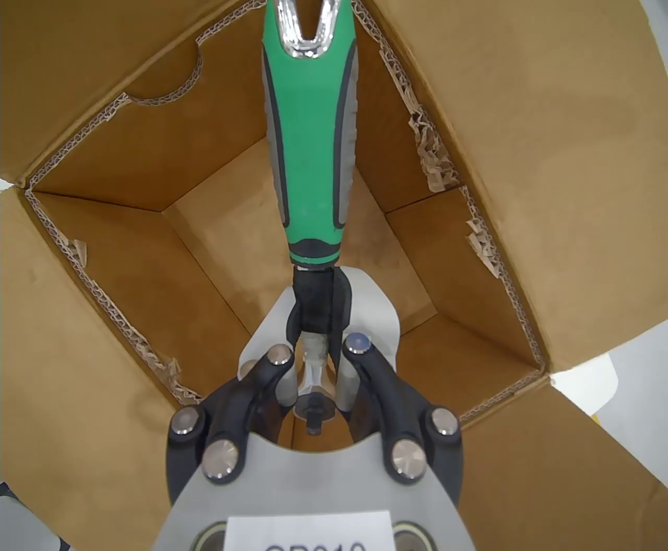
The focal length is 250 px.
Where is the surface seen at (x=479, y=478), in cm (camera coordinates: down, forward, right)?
(14.5, 16.8, 10.6)

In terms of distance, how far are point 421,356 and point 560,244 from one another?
0.177 meters

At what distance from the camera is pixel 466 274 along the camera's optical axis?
206 mm

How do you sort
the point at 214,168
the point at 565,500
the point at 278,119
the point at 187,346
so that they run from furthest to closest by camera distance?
the point at 214,168 → the point at 187,346 → the point at 565,500 → the point at 278,119

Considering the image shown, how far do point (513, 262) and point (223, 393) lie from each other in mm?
177

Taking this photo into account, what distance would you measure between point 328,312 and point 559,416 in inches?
7.64

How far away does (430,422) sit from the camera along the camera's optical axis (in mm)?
66

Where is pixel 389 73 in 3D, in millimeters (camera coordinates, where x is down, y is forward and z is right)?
(-116, 142, 35)

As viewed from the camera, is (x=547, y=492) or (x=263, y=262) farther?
(x=263, y=262)

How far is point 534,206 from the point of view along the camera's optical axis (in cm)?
14.7

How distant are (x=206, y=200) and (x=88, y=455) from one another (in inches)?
9.80

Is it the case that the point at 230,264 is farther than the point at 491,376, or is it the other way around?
the point at 230,264

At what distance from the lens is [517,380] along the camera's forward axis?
0.191m

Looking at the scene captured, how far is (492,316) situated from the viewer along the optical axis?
0.203 m

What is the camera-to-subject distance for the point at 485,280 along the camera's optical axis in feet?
0.607

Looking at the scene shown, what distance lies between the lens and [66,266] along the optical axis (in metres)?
0.149

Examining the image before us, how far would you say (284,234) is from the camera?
305 mm
